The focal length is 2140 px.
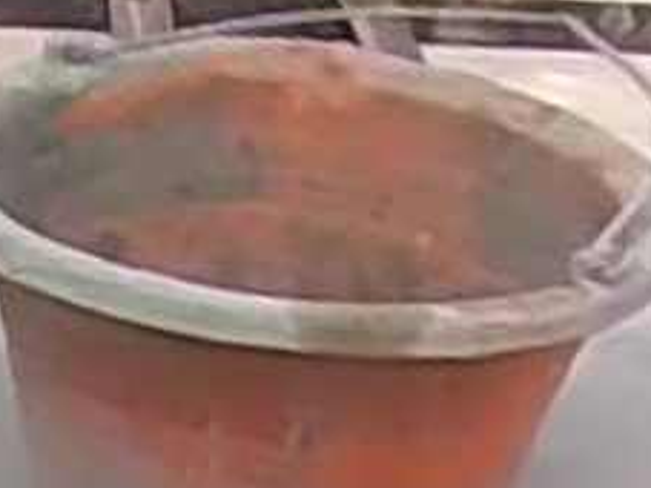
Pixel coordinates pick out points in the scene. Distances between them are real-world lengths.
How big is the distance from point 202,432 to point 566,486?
23.4 centimetres

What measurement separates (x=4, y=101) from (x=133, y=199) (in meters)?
0.079

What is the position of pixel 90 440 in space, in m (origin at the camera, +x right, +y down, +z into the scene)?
(-0.076, 0.064, 0.694)

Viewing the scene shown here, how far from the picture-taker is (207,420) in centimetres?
66.3

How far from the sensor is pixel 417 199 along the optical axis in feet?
2.722

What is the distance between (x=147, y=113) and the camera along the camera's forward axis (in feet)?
2.669

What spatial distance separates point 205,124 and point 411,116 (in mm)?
79

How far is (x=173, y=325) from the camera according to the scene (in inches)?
24.69

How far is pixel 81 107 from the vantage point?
0.799 metres

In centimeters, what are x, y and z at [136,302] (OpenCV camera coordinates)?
(-5.5, 1.7, 62.5)

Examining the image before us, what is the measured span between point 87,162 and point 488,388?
21.0cm

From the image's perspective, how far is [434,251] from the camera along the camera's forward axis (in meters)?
0.831

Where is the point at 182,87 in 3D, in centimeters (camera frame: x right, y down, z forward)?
(-5.5, -6.0, 82.3)

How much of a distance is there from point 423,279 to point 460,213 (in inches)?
1.19

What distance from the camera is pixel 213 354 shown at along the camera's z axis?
63.5cm

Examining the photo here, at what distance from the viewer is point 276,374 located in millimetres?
645

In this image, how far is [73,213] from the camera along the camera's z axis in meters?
0.807

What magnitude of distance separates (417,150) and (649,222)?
5.46 inches
